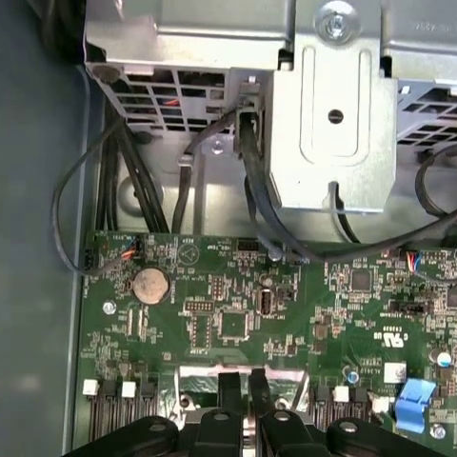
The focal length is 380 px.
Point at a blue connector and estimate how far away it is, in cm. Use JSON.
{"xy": [412, 400], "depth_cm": 21.6}
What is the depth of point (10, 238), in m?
0.143
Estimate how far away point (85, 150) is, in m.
0.212
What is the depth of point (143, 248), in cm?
22.0
